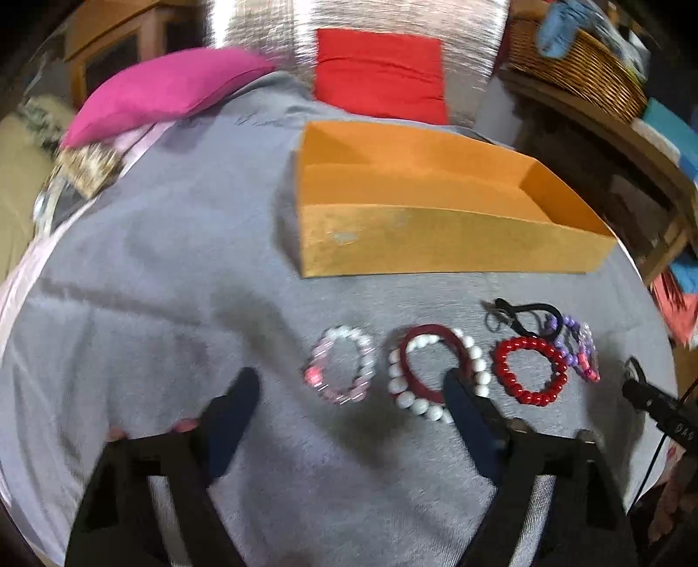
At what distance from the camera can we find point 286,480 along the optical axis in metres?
0.114

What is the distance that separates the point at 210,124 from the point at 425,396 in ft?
1.724

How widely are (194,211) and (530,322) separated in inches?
13.33

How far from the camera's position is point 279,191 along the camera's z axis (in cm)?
26.8

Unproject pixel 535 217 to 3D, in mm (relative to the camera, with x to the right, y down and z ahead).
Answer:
(261, -115, 295)

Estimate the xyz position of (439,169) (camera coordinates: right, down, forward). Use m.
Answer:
(0.126, -0.182, 0.326)

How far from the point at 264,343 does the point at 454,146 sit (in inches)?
13.22

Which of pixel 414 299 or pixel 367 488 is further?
pixel 414 299

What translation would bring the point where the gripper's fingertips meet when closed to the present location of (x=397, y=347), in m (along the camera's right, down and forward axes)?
(0.030, -0.006, 0.028)

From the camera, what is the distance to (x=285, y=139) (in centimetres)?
36.5

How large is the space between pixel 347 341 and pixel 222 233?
0.154 meters

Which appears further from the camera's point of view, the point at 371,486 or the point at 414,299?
the point at 414,299

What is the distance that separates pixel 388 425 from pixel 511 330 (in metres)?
0.123

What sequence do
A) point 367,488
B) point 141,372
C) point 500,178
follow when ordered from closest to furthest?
point 367,488 < point 141,372 < point 500,178

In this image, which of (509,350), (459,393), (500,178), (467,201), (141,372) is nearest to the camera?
(459,393)

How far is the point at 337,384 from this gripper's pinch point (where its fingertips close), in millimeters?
25

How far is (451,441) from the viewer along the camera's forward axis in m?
0.131

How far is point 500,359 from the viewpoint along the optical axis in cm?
15.8

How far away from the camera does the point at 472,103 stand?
711 mm

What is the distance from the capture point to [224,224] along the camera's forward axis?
22.9 cm

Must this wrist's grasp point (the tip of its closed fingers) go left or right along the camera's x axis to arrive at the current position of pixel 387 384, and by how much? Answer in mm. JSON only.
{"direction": "right", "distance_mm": 23}

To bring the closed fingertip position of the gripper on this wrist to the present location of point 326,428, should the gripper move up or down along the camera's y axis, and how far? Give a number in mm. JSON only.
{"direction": "down", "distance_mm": 35}

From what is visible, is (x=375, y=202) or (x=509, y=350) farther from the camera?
(x=375, y=202)

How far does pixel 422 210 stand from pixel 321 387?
12.3 cm

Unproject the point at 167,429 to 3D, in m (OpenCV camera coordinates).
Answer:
(-0.108, 0.077, 0.118)

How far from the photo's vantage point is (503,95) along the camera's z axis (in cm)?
67.4

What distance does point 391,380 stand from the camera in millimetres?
152
